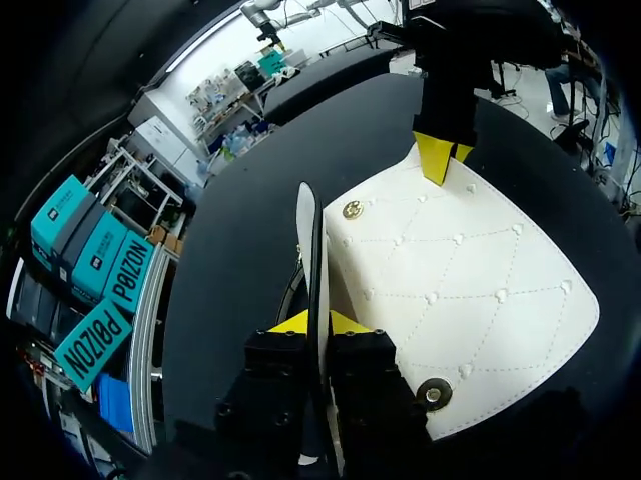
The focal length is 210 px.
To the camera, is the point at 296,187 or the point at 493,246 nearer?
the point at 493,246

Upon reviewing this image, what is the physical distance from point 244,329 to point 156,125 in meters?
4.74

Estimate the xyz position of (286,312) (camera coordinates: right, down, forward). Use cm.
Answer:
(-3.2, 7.3, 19.7)

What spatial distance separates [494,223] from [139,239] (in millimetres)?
1084

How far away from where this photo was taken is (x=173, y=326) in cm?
30.0

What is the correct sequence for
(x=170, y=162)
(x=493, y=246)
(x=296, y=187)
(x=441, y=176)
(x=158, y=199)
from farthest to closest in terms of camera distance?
(x=170, y=162), (x=158, y=199), (x=296, y=187), (x=441, y=176), (x=493, y=246)

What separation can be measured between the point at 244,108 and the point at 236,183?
4.46 metres

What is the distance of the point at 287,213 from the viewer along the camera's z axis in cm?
28.6

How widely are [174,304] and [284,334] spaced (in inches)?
15.03

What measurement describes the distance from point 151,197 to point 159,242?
2.79 metres

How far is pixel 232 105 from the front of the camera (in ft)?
12.29

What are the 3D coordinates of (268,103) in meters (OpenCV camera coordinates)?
(-0.298, -0.787, 1.030)

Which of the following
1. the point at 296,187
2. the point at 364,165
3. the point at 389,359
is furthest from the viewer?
the point at 296,187

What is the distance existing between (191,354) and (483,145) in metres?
0.48

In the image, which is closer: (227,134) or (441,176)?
(441,176)

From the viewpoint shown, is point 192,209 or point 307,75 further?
point 192,209

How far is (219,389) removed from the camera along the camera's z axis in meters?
0.18

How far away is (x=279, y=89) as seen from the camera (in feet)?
4.19

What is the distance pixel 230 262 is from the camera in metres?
0.30

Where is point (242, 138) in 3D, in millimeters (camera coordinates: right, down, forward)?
(-1363, -1767, 3276)

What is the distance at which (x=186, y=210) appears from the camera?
10.209 ft

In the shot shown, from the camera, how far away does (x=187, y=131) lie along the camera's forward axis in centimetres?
362.5

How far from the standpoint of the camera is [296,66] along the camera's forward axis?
331.4 cm
